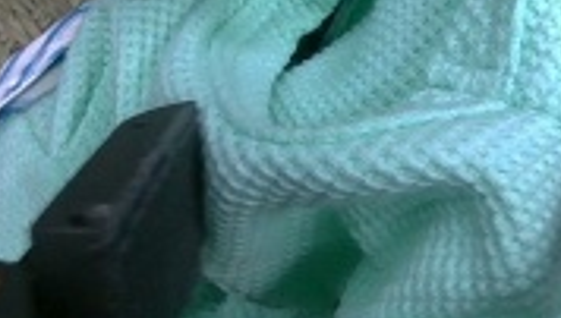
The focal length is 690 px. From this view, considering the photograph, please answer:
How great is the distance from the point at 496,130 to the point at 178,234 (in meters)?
0.04

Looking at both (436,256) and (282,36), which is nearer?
(436,256)

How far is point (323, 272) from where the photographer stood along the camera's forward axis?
0.336 ft

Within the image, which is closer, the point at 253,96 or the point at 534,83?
the point at 534,83

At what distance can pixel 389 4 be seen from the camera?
4.53 inches

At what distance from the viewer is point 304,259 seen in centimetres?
10.1

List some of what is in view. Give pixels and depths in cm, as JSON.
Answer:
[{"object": "mint cloth", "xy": [436, 121], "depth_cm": 8.2}]

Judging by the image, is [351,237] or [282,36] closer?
[351,237]

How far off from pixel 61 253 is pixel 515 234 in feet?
0.16

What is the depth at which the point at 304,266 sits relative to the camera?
102 millimetres

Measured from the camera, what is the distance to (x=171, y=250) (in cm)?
8.5

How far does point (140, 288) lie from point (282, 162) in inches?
0.98

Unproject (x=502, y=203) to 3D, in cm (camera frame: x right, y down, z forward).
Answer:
(2.6, 0.5, 7.7)

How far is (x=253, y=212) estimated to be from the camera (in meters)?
0.10

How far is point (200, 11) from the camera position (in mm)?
116

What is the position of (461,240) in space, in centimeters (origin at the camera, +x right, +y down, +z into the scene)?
(2.2, 1.0, 8.1)

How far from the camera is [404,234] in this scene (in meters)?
0.09

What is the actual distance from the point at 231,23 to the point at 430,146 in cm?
5.1
